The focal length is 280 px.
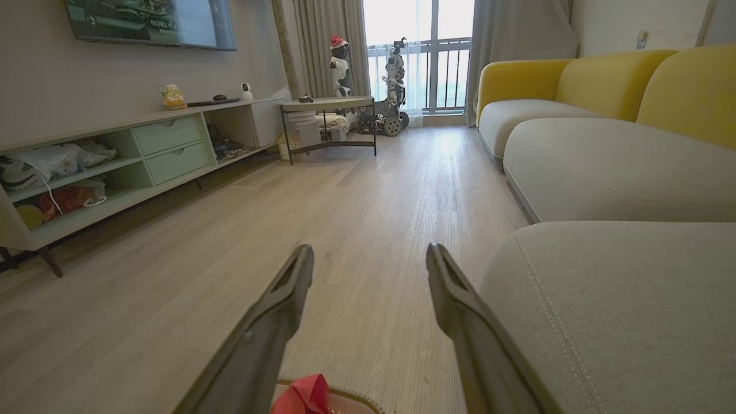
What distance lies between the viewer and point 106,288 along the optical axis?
1011 mm

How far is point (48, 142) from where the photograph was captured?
1095mm

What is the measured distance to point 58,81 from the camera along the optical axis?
133.3 cm

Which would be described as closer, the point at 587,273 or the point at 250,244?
the point at 587,273

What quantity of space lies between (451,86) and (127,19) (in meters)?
3.239

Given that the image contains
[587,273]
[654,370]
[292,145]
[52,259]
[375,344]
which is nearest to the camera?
[654,370]

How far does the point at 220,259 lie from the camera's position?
113.3 cm

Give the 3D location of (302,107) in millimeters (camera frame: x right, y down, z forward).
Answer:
(-500, -762, 2230)

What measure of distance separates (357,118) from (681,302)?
141.46 inches

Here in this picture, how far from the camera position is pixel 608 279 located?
330mm

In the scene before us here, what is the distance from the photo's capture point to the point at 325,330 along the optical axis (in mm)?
756

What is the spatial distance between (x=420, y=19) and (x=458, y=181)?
104.63 inches

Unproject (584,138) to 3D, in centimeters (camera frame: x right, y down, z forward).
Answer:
(77.1, -23.6, 99.7)

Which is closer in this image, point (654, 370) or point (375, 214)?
point (654, 370)

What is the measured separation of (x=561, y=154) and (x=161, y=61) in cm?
232.7

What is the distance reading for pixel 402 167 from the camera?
6.937 feet

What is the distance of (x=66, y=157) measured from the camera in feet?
3.776
